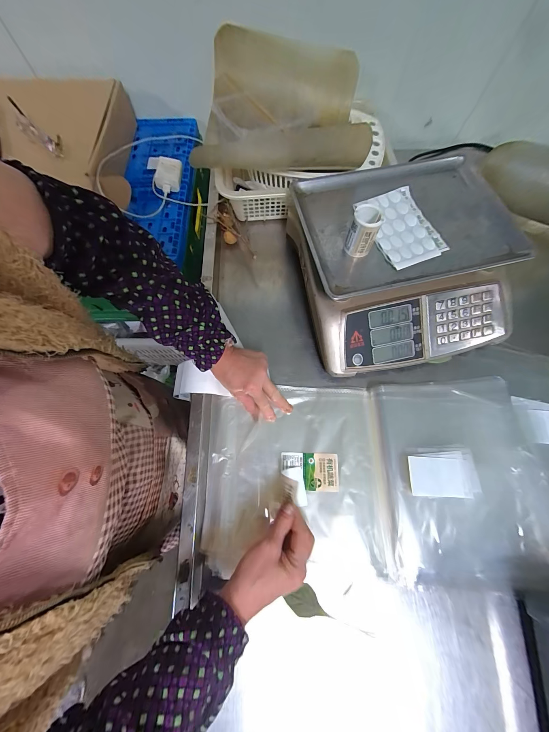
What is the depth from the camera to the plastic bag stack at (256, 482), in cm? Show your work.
Opposite edges: (207, 481), (386, 481)
Physical size across the view ≈ 28.1 cm
Apparent size = 386 − 207 = 179 px
Focal length ≈ 260 px
Depth = focal length × physical size / apparent size = 260 × 28.1 / 179 = 40.8 cm
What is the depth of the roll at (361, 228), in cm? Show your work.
Opposite edges: (372, 205), (355, 258)
Physical size across the view ≈ 8.5 cm
Apparent size = √((372 − 355)² + (258 − 205)²) = 56 px
Depth = focal length × physical size / apparent size = 260 × 8.5 / 56 = 39.5 cm
